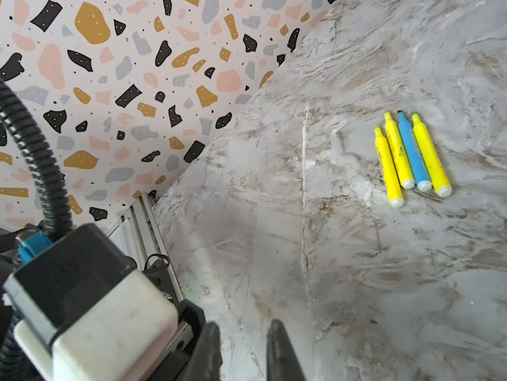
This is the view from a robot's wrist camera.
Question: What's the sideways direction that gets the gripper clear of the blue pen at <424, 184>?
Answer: left

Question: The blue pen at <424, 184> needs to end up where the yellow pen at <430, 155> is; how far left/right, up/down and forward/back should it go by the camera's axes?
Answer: right: 15 millimetres / up: 31 millimetres / forward: 14 millimetres

